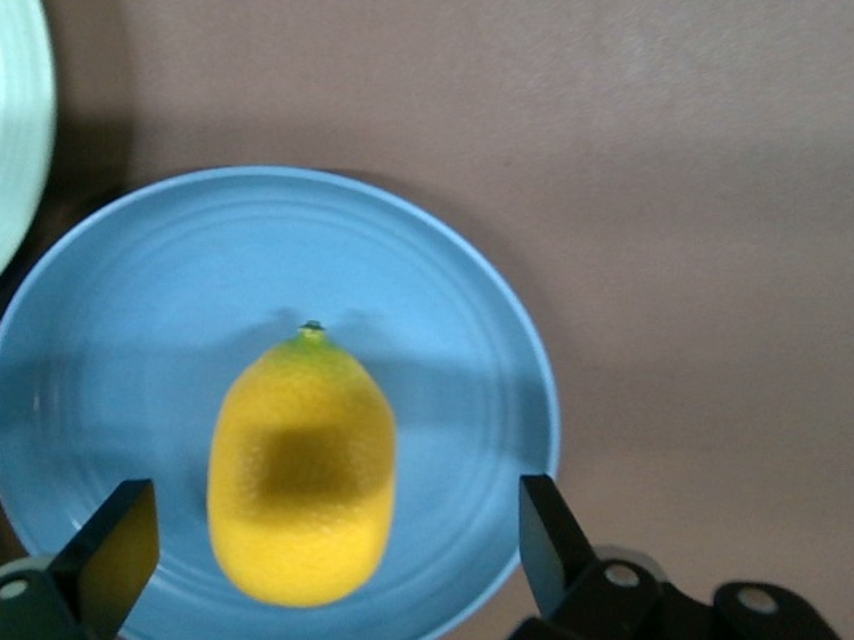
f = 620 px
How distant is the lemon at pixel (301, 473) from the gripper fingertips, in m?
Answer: Around 0.015 m.
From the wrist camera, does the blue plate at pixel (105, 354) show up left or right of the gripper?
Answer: Left.
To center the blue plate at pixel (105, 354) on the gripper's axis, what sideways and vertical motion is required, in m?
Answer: 0.086 m left, then 0.020 m up.
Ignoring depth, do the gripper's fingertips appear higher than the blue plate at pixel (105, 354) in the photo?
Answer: No.
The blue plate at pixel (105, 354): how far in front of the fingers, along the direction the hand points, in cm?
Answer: Around 5.7 cm.
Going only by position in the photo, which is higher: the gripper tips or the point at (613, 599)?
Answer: The gripper tips.
